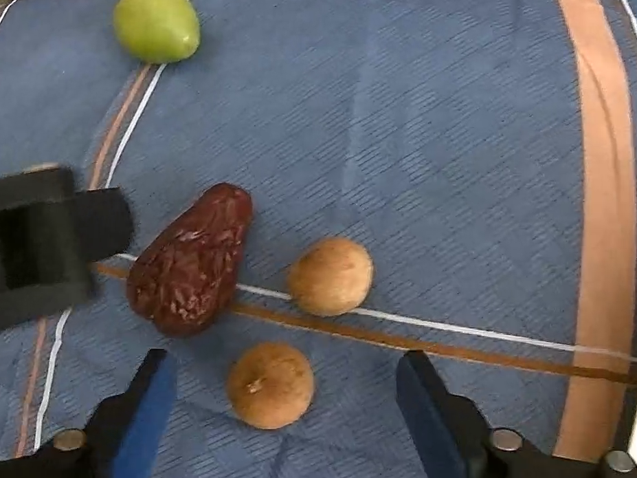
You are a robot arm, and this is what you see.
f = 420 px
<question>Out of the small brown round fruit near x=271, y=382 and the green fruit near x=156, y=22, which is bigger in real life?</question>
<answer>The green fruit.</answer>
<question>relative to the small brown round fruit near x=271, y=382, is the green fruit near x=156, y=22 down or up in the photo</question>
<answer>Up.</answer>
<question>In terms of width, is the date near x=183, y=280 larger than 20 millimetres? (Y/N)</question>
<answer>Y.</answer>
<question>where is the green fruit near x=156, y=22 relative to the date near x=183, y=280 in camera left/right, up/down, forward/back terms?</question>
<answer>28 millimetres left; 112 millimetres up; 42 millimetres forward.</answer>
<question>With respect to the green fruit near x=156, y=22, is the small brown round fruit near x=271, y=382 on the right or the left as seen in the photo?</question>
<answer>Right.</answer>
